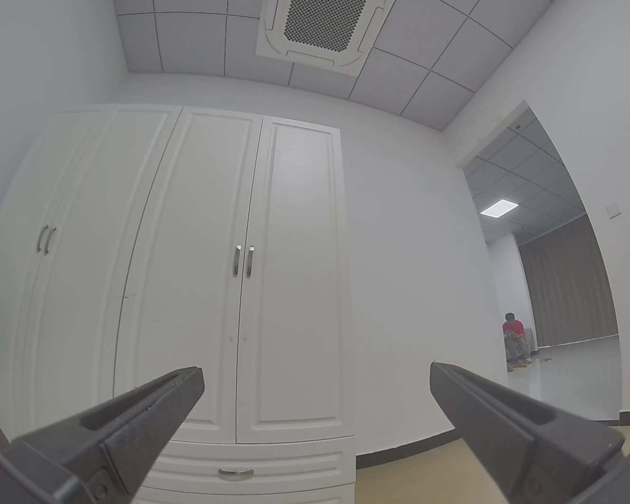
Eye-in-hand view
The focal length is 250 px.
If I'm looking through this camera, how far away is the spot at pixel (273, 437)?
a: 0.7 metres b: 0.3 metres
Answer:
a
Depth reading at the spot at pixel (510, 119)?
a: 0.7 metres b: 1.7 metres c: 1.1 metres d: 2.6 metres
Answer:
b
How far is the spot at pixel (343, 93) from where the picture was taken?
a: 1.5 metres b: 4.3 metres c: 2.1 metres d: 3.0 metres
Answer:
c
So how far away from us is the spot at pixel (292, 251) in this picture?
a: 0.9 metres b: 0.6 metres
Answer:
a
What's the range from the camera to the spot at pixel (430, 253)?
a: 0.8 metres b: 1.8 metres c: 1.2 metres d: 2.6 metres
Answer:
b
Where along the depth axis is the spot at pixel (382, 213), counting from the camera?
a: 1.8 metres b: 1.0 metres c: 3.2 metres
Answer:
a
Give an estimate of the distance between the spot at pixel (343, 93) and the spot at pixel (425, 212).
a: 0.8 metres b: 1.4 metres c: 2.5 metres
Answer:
b
